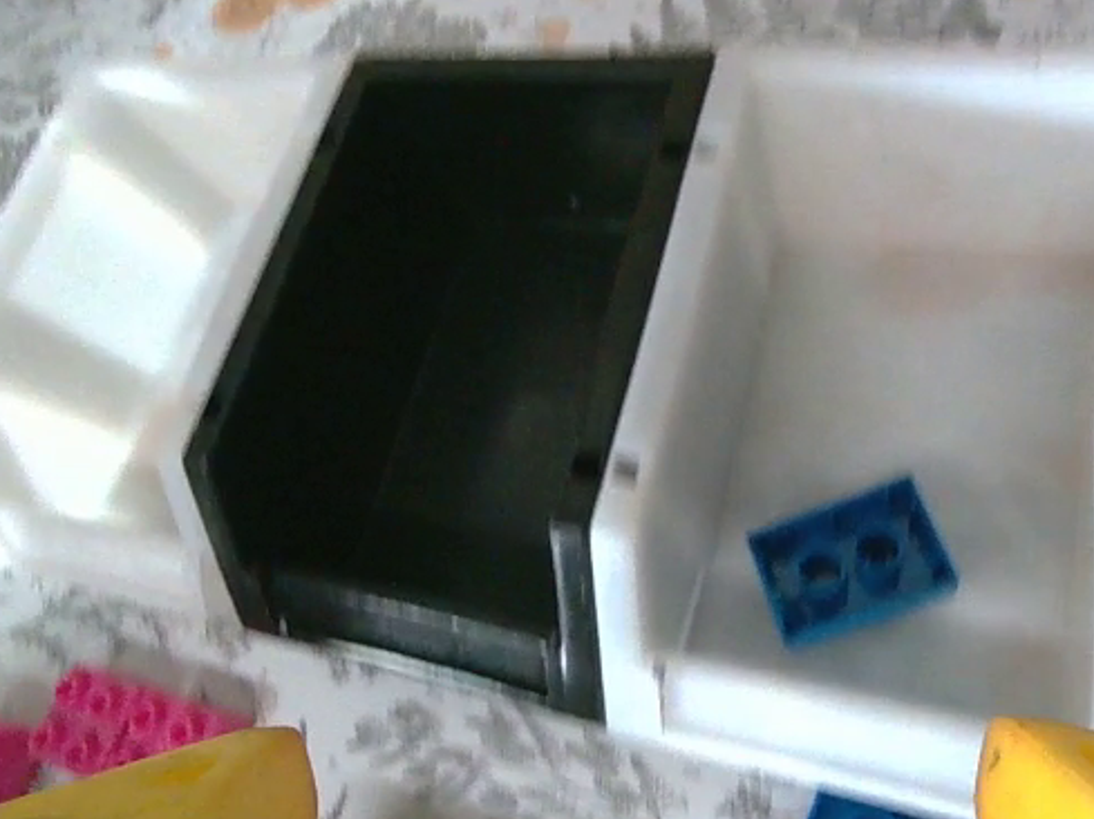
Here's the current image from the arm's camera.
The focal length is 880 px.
If the blue lego at (860, 560) rested centered on top of the black tray at (397, 448), would it hide the black tray at (397, 448) from a camera looking straight down?
Answer: no
With a close-up lens at one fixed working distance, which of the black tray at (397, 448) or the blue lego at (860, 560) would take less scanning to image completely?
Answer: the blue lego
Assuming grippers parked at each side edge of the image and the closer one picks things up, will the left gripper pick up the blue lego at (860, 560)?
Answer: no
Moving the blue lego at (860, 560) away from the photo's centre by pushing: which side is the pusher on, left or right?
Answer: left
